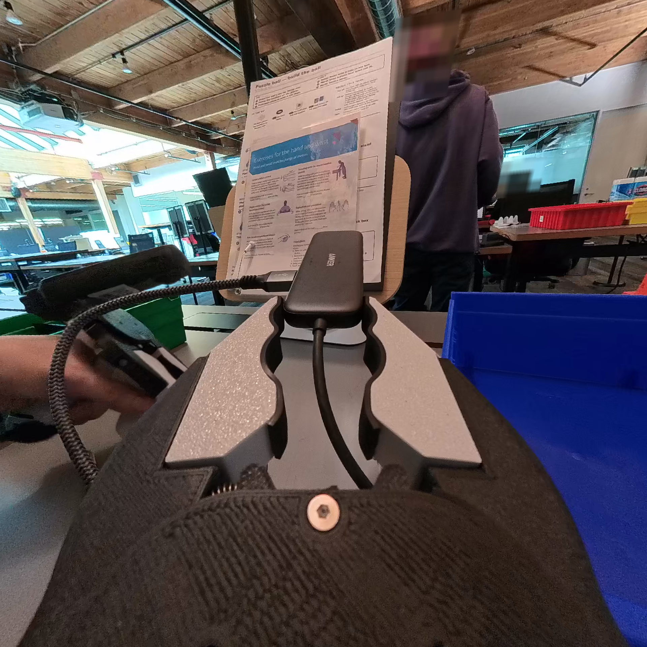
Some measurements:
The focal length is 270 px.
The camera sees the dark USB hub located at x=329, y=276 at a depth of 15.2 cm.
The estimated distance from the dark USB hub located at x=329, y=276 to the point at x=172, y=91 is 698.7 cm.
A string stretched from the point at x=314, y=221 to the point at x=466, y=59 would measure 653.6 cm.
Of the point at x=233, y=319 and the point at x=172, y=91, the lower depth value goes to the point at x=233, y=319.
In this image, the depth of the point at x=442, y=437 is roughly 6.7 cm.
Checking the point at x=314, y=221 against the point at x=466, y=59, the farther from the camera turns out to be the point at x=466, y=59.
